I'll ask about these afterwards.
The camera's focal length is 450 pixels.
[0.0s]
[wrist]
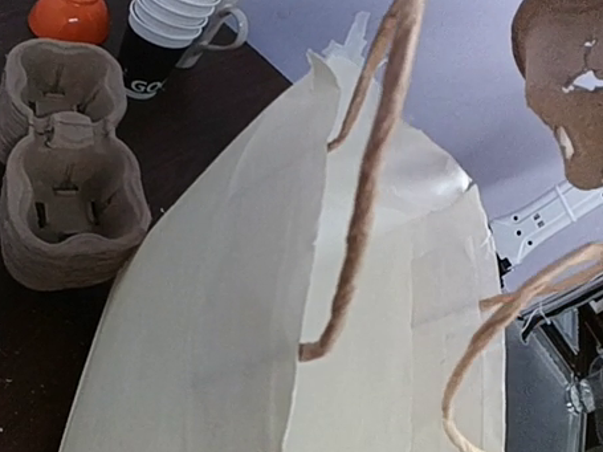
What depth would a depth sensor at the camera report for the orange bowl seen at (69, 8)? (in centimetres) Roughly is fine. 47 centimetres
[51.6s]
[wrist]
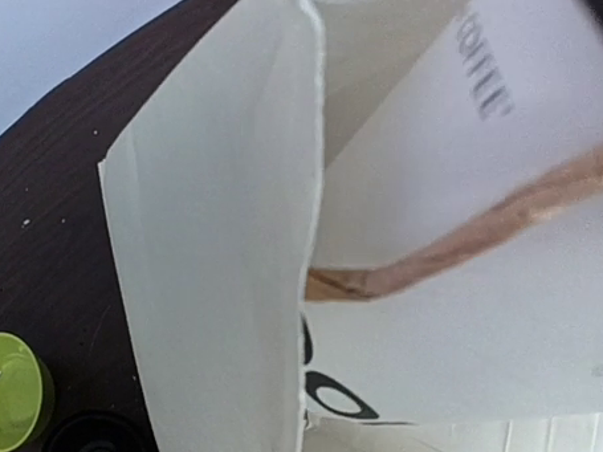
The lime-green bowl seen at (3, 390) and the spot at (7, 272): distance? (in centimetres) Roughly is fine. 14 centimetres
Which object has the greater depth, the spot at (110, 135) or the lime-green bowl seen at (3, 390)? the spot at (110, 135)
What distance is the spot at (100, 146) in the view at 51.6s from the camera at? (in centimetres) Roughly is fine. 49 centimetres
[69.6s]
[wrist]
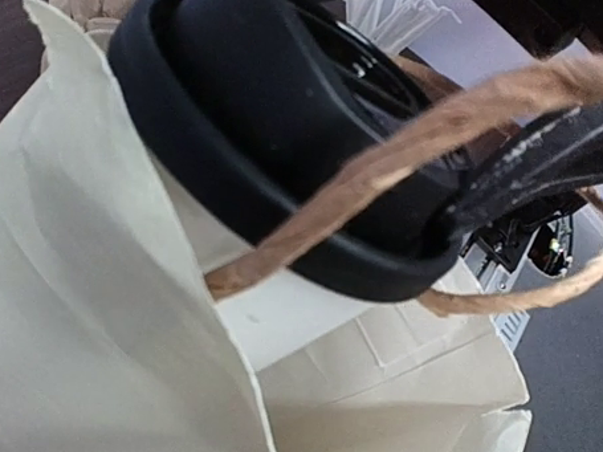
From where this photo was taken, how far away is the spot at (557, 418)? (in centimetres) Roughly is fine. 42 centimetres
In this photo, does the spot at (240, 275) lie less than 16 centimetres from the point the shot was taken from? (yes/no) yes
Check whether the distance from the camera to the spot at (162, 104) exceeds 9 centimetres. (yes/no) no
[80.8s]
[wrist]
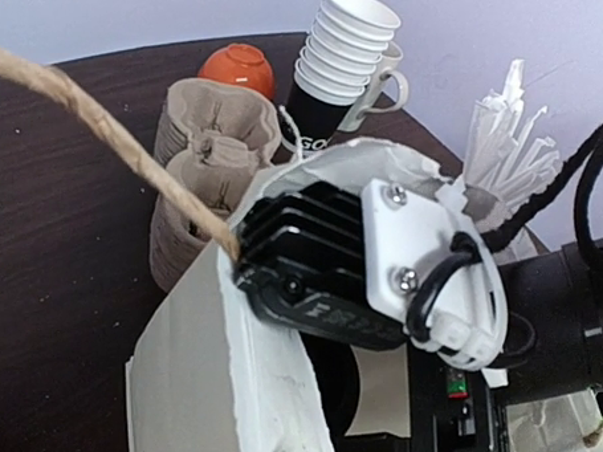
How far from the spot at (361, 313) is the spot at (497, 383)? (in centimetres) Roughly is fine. 7 centimetres
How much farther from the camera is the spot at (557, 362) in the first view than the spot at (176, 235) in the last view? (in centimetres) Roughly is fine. 52 centimetres
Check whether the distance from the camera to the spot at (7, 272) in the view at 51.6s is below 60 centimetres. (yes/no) yes
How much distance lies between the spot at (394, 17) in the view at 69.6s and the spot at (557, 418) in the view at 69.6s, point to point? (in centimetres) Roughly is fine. 45 centimetres
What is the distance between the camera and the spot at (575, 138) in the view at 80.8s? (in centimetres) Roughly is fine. 62 centimetres
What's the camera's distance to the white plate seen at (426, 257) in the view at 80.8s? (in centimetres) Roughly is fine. 11 centimetres
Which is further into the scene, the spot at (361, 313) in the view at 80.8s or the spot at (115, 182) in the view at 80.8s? the spot at (115, 182) in the view at 80.8s
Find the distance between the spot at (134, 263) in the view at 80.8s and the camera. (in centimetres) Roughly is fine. 39 centimetres
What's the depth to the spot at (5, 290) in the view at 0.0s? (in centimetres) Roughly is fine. 31 centimetres
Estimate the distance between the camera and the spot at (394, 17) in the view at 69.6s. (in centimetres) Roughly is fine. 36 centimetres
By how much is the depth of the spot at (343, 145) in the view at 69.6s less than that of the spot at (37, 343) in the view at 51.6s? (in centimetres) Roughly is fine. 32 centimetres
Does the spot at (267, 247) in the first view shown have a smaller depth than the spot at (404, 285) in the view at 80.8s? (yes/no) no
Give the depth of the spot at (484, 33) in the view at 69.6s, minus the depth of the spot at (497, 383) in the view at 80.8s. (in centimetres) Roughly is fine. 48 centimetres
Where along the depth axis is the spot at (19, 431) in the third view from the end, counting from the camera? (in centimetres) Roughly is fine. 33 centimetres
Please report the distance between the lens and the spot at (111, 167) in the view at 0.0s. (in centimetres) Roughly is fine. 33 centimetres
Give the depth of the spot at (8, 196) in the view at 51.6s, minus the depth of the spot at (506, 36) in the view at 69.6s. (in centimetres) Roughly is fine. -13 centimetres
